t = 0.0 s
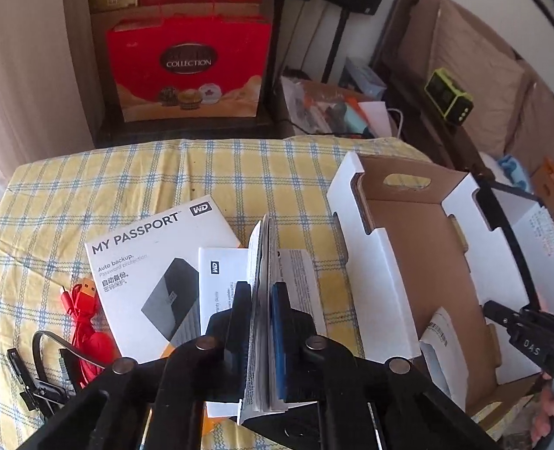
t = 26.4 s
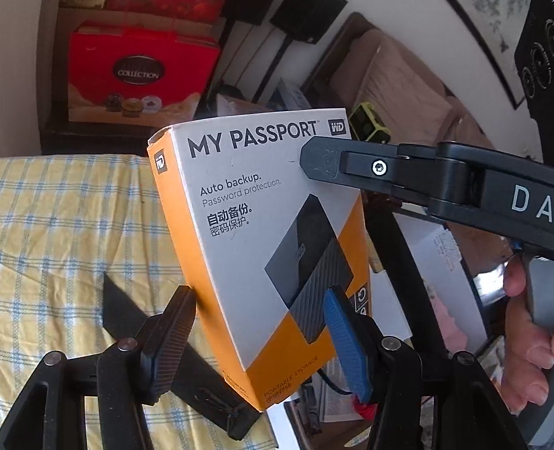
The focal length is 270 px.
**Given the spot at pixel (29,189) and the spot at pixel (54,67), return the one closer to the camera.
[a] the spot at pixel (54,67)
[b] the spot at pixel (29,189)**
[b] the spot at pixel (29,189)

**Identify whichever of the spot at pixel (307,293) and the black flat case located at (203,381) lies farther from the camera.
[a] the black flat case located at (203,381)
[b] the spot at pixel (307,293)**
[a] the black flat case located at (203,381)

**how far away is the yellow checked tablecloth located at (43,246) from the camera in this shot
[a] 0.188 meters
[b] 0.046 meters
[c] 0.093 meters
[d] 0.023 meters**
[a] 0.188 meters

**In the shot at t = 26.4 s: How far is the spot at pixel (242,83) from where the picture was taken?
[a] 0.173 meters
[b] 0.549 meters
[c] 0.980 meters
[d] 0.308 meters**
[c] 0.980 meters

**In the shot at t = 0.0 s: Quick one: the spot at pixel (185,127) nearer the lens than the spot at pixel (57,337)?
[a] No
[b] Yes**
[a] No

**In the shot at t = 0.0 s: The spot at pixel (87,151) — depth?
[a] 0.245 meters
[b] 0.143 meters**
[a] 0.245 meters

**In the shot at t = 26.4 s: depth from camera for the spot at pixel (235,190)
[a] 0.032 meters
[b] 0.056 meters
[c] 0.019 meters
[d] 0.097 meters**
[d] 0.097 meters

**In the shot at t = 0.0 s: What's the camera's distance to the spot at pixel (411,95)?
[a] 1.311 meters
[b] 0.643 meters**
[b] 0.643 meters

